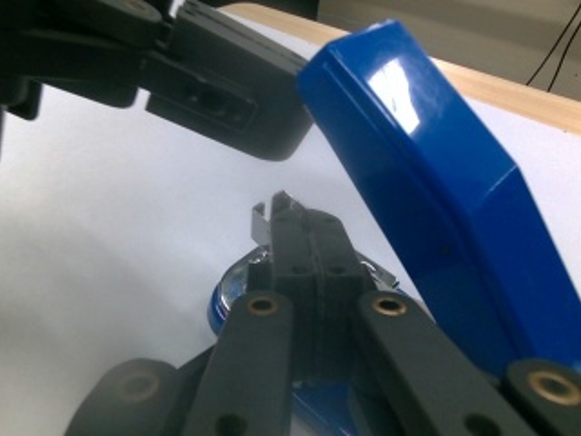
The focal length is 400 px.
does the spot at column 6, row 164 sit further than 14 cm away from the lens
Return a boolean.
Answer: True
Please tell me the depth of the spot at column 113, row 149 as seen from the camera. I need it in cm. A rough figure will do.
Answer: 22 cm
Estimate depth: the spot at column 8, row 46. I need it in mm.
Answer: 61 mm
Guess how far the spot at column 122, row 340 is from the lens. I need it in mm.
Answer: 136 mm
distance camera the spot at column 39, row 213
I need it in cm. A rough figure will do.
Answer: 18 cm
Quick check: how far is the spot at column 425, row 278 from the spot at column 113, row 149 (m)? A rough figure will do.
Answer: 0.19 m
